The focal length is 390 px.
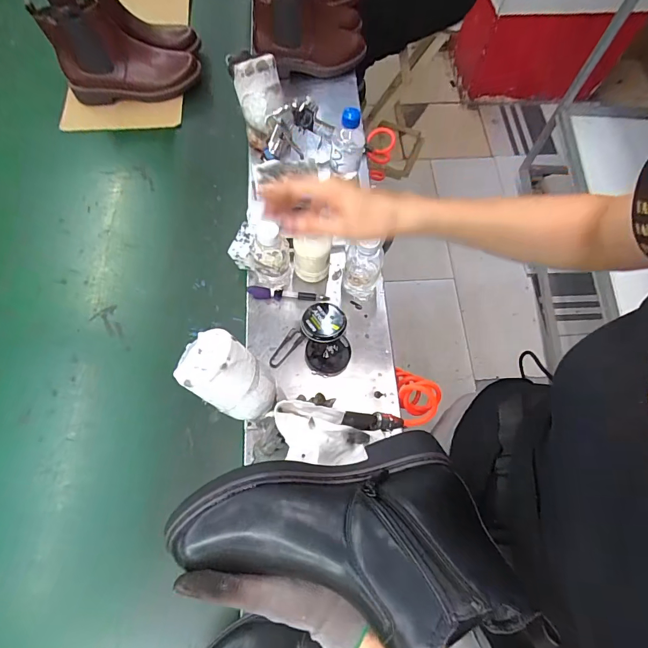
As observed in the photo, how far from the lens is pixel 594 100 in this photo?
80.23 inches

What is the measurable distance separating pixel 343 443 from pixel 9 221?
74.3cm

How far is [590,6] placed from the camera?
6.346 ft

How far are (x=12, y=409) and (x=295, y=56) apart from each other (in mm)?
861

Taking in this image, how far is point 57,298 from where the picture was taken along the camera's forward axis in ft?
2.24

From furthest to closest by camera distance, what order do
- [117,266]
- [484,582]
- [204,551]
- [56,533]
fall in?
1. [117,266]
2. [56,533]
3. [204,551]
4. [484,582]

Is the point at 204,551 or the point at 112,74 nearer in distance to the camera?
the point at 204,551

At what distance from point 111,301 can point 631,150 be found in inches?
72.49

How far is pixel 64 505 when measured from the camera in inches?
22.05

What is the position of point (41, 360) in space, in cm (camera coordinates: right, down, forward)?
(-46.9, 6.0, 65.4)

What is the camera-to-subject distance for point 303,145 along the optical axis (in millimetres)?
765

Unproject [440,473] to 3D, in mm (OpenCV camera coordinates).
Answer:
(99, 127, 333)

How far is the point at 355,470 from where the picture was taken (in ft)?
1.09

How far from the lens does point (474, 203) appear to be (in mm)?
390

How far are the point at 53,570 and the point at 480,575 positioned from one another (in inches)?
22.15

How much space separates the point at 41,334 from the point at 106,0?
25.87 inches

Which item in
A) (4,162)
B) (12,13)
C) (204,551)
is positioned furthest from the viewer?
(12,13)

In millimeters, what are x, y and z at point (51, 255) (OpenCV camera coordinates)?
(-491, -124, 711)

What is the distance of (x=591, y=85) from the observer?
6.535 feet

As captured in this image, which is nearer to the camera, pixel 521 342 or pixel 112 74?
pixel 112 74

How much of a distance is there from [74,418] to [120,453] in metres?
0.10

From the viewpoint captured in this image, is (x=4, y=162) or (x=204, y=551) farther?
(x=4, y=162)

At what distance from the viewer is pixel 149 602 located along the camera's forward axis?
515mm
